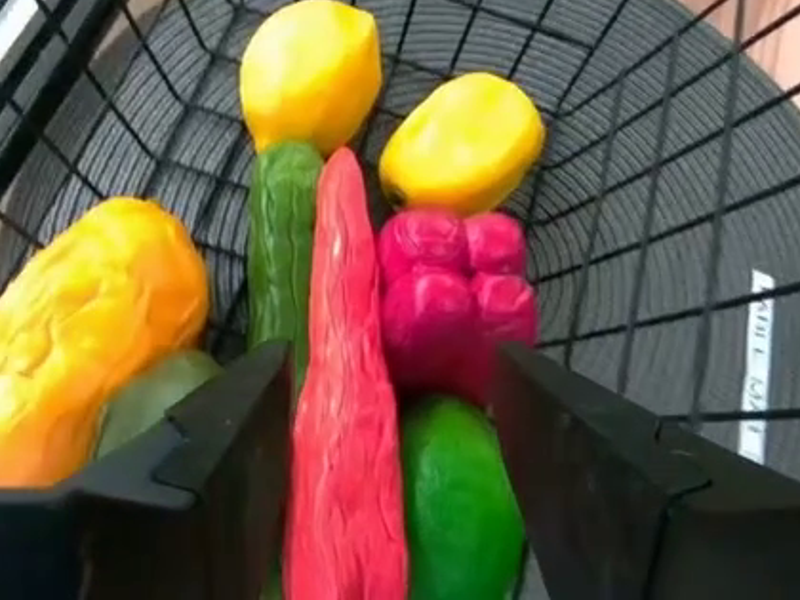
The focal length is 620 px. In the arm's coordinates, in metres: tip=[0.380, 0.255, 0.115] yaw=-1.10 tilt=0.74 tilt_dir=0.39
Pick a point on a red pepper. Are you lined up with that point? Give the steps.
Red pepper: at (345, 540)
Going straight down, the gripper lands at: (369, 419)
Error right in the picture ~ -0.006 m
Error up in the picture ~ -0.030 m
Picture right, in the arm's axes = (cos(yaw), sin(yaw)) = (cos(-1.10), sin(-1.10)) = (0.454, -0.891)
Picture up, in the arm's axes = (-sin(yaw), cos(yaw)) = (0.891, 0.454)
Move = error right * picture right + error up * picture up = -0.006 * (0.454, -0.891) + (-0.030) * (0.891, 0.454) = (-0.029, -0.008) m
Goal = tip + move = (0.380, 0.255) + (-0.029, -0.008) = (0.351, 0.247) m
Distance to move = sqrt((-0.029)**2 + (-0.008)**2) = 0.030 m
Lined up (within 0.02 m)? 0.030 >= 0.02, so no
